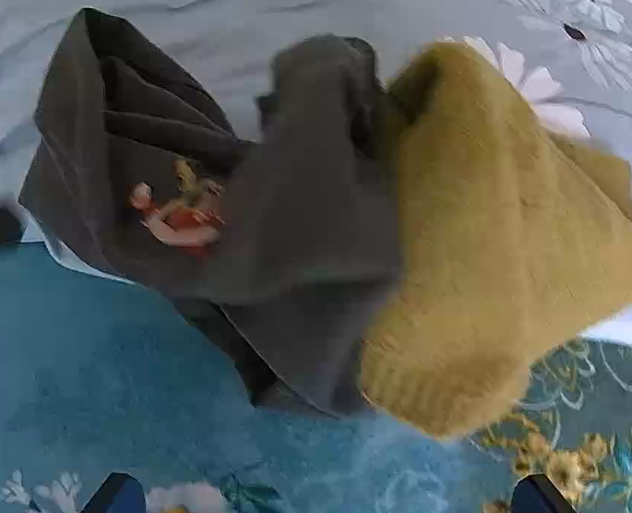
As seen in the photo, which lies farther from the camera: the spot at x=124, y=356 or the spot at x=567, y=461? Answer in a sentence.
Between the spot at x=124, y=356 and the spot at x=567, y=461, the object deeper in the scene is the spot at x=124, y=356.
Check if the spot at x=16, y=425 is closer to camera than the spot at x=590, y=66.
Yes.
Need to know the nearer one: the spot at x=289, y=21 or the spot at x=535, y=457. Answer in a sentence.
Of the spot at x=289, y=21 and the spot at x=535, y=457, the one in front from the camera's view is the spot at x=535, y=457.
In three-dimensional space, how far apart are the spot at x=193, y=456 and the spot at x=590, y=66? Roughly is fine. Answer in a sentence.
distance from the spot at x=193, y=456 to the spot at x=590, y=66 is roughly 578 millimeters
Range to the spot at x=193, y=456? Roughly is fine. Answer in a sentence.
The spot at x=193, y=456 lies at roughly 293 millimeters from the camera.
